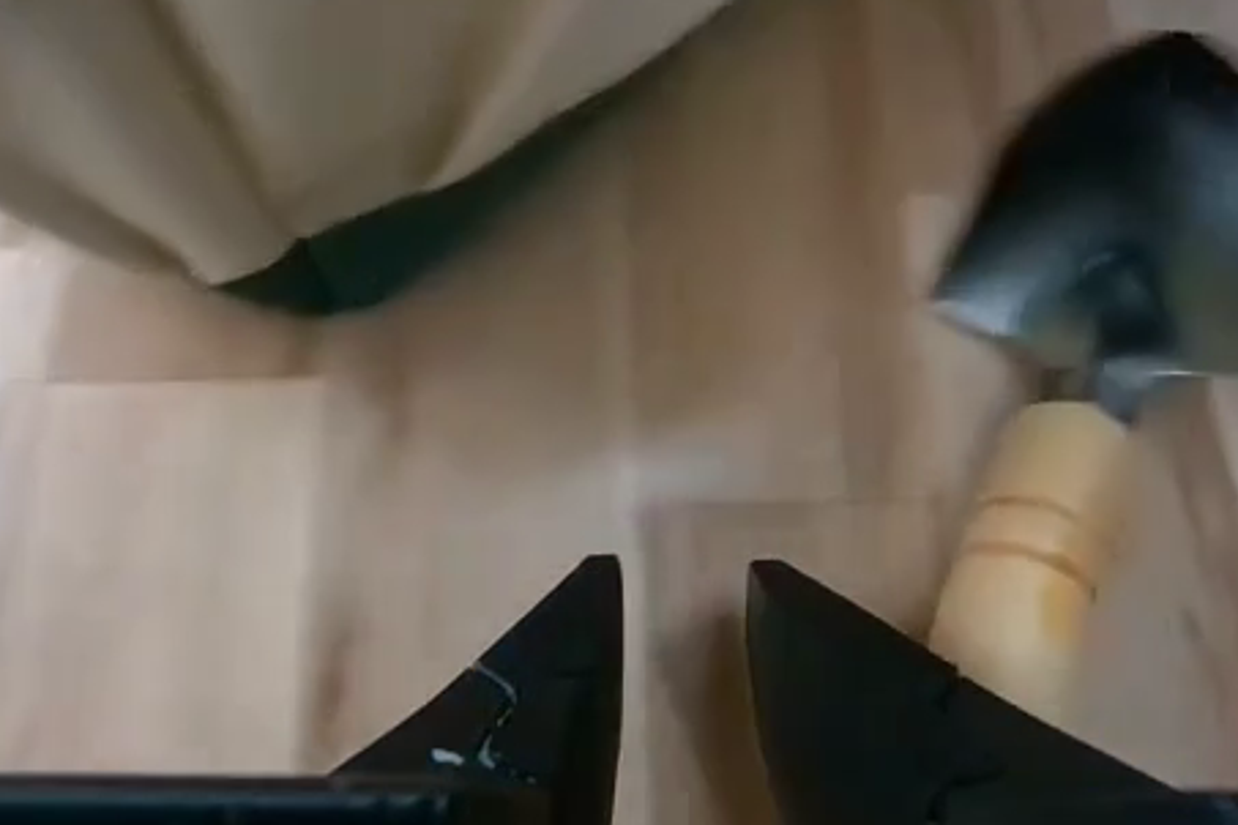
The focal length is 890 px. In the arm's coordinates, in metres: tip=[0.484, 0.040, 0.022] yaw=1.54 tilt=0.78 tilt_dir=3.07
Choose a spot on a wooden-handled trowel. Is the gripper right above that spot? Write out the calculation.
Wooden-handled trowel: at (1097, 345)
Spot straight below the gripper: (682, 632)
Offset right in the image: about 0.060 m
Offset up in the image: about 0.040 m
Image right, in the arm's axes = (cos(yaw), sin(yaw)) = (cos(1.54), sin(1.54)) = (0.031, 1.000)
Image up, in the arm's axes = (-sin(yaw), cos(yaw)) = (-1.000, 0.031)
Move = offset right * image right + offset up * image up = 0.060 * (0.031, 1.000) + 0.040 * (-1.000, 0.031) = (-0.038, 0.061) m
Goal = tip + move = (0.484, 0.040) + (-0.038, 0.061) = (0.446, 0.101) m
Length of the move = sqrt((-0.038)^2 + 0.061^2) = 0.072 m
Lined up (within 0.02 m)? 0.072 >= 0.02, so no
